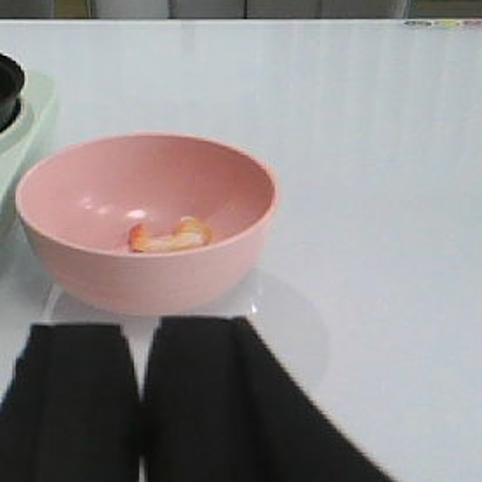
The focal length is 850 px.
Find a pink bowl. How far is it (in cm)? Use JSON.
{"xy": [80, 199], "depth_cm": 47.1}
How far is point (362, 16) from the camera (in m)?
1.220
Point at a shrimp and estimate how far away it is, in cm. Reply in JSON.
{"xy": [192, 234], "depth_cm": 44.8}
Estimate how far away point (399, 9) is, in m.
1.178
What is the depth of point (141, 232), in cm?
46.8
